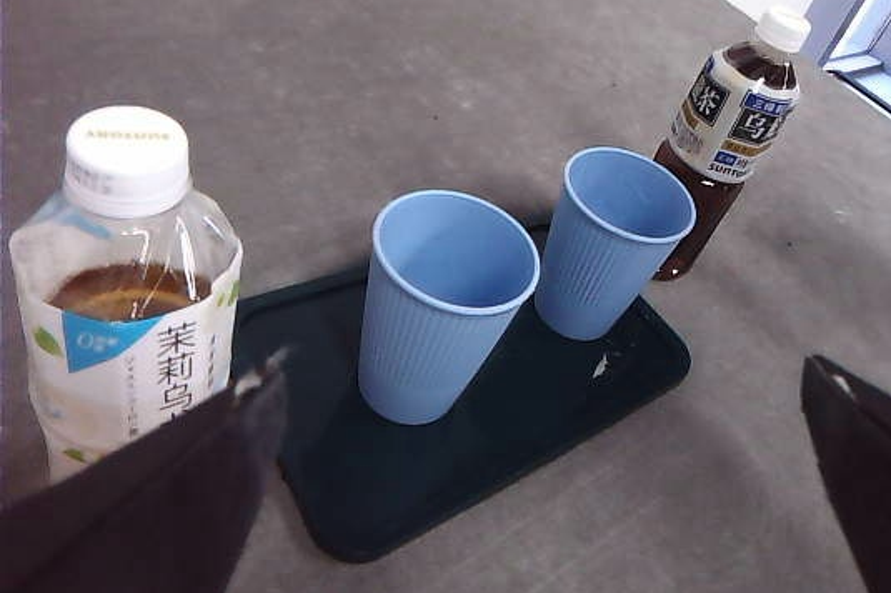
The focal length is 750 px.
In 'from the camera, the bottle located at [738, 104] is on the ___ of the cap located at [127, 150]', which option is incorrect, right or left?
[A] right
[B] left
-> B
I want a half-size crop that excludes the cap located at [127, 150]. Which half do I discard, left or right?
[A] left
[B] right
-> A
Is 'go left' good advice for getting the gripper to the bottle located at [738, 104], judging by the camera view?
[A] yes
[B] no
-> B
A rope from the camera is just long enough to reach the bottle located at [738, 104]. Would it reach the cap located at [127, 150] too?
[A] no
[B] yes
-> B
